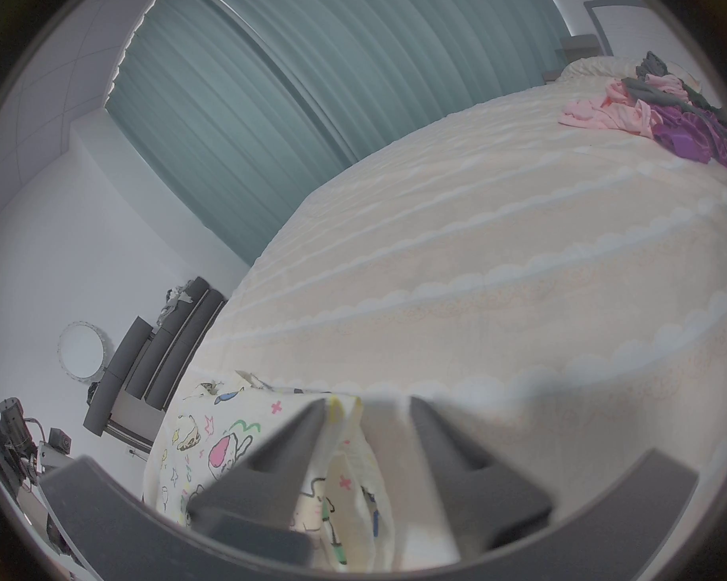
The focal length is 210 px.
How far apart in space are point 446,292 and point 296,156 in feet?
5.245

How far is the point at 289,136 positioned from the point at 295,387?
63.27 inches

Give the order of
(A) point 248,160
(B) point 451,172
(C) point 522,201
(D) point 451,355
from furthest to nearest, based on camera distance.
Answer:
(A) point 248,160, (B) point 451,172, (C) point 522,201, (D) point 451,355

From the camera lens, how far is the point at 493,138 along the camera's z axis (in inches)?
11.31

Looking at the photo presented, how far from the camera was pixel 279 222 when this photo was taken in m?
1.752

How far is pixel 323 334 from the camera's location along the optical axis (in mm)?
193

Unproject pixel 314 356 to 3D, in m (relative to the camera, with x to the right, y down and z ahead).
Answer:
(-0.044, 0.060, 0.179)

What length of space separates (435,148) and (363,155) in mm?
995

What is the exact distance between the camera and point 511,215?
0.154 meters

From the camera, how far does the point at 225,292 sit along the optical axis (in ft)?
6.064

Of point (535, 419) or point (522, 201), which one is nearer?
point (535, 419)

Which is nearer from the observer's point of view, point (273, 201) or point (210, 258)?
point (273, 201)

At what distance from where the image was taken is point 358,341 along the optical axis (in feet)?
0.534

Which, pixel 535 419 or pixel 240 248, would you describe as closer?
pixel 535 419

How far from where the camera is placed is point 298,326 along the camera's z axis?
0.227 m

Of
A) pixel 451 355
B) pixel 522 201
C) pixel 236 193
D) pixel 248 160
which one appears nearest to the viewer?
pixel 451 355

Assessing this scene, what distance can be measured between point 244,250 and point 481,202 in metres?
2.339

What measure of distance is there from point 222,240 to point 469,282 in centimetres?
246.1

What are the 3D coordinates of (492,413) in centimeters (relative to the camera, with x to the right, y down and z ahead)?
(6.3, 5.9, 8.0)

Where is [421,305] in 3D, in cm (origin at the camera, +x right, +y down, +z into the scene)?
(4.4, 1.1, 15.1)

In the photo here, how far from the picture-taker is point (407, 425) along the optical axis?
0.099 meters

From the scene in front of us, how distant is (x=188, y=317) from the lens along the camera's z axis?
4.768 ft

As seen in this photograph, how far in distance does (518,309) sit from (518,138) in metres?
0.334
